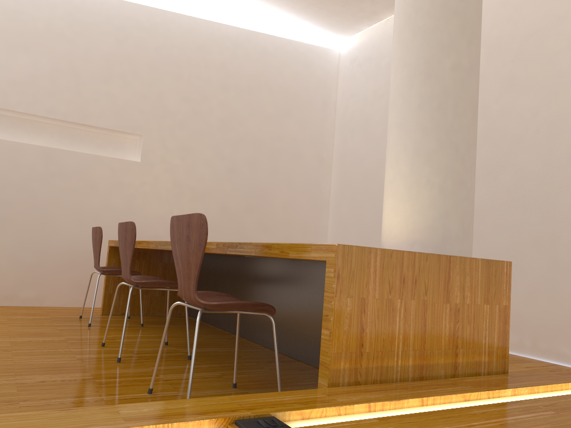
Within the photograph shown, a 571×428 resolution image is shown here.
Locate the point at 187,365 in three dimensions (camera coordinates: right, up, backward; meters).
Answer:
(-0.48, -0.75, -2.45)

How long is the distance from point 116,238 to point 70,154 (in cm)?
86

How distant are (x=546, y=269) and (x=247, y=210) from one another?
291 centimetres

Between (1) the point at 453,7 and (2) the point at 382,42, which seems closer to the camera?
(1) the point at 453,7

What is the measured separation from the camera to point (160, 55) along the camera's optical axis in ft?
16.0

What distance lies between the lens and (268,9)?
17.5ft

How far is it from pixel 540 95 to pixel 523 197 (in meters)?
0.76

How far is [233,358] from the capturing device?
2.71 meters

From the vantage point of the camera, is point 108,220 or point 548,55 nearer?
point 548,55

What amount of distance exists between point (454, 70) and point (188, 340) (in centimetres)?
188

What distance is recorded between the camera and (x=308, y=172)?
5693 mm

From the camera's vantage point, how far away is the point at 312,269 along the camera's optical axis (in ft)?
9.01

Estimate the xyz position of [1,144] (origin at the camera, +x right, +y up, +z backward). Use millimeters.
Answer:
(-2378, 582, -4147)

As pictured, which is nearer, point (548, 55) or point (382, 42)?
point (548, 55)

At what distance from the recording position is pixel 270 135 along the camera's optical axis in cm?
546

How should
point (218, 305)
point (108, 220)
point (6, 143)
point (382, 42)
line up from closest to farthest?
point (218, 305), point (6, 143), point (108, 220), point (382, 42)

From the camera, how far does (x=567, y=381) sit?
161cm

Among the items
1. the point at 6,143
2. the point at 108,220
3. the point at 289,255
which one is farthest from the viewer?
the point at 108,220

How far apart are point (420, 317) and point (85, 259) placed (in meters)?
3.68

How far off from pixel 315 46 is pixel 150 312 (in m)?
3.58

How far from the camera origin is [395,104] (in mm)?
2401

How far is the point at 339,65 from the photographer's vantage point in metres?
5.98

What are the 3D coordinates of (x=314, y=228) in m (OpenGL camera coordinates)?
(0.33, -0.16, -5.70)
